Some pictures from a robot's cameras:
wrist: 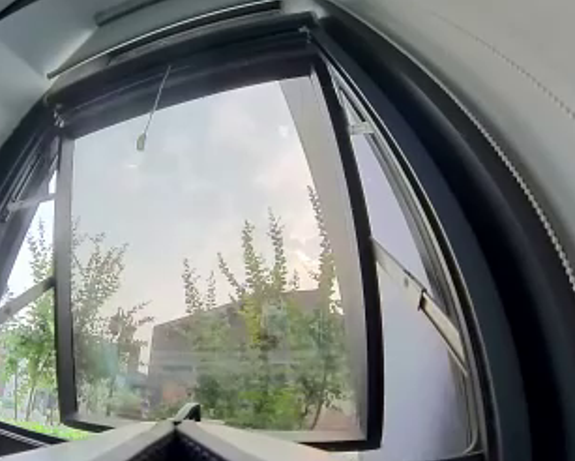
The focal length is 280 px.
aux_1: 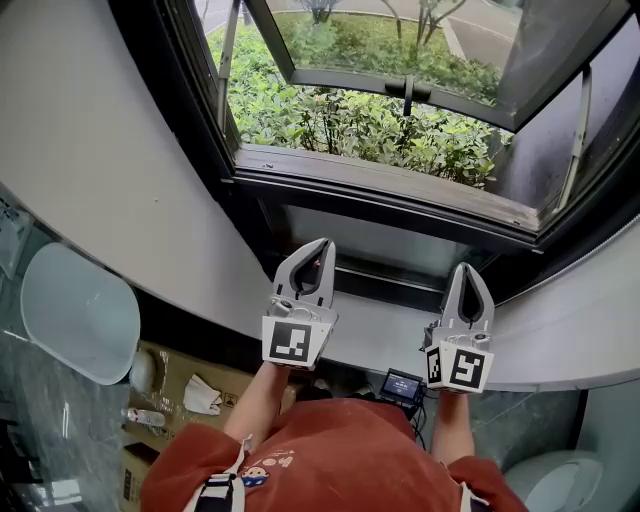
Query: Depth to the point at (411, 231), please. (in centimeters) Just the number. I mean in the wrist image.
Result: 41.7
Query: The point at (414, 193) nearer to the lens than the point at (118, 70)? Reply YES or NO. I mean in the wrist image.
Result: YES
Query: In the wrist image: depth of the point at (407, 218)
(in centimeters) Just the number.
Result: 42.5
